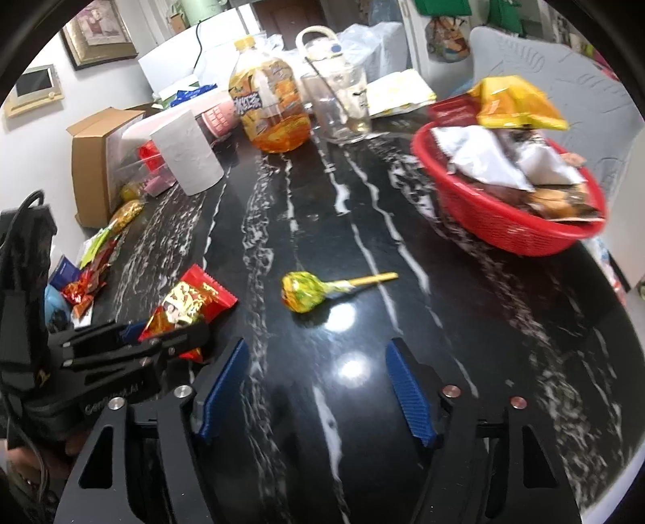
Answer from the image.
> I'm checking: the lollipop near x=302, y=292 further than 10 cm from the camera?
yes
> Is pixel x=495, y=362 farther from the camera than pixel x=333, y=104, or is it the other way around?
pixel x=333, y=104
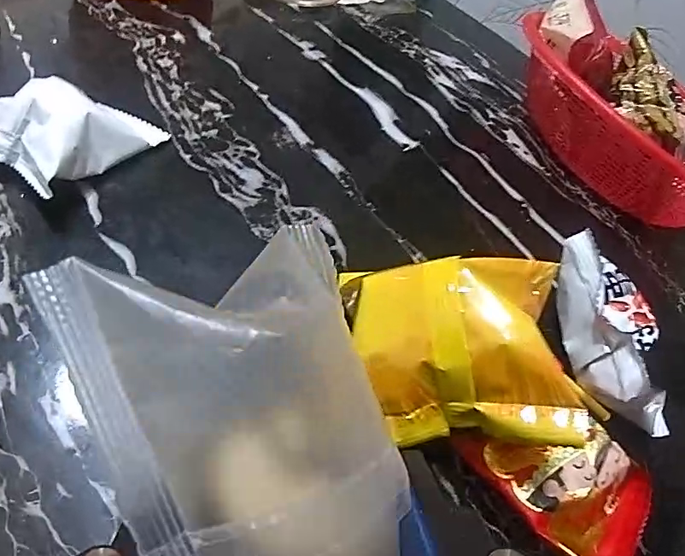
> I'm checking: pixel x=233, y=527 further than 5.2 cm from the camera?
yes
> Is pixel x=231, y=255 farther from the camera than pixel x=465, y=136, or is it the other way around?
pixel x=465, y=136
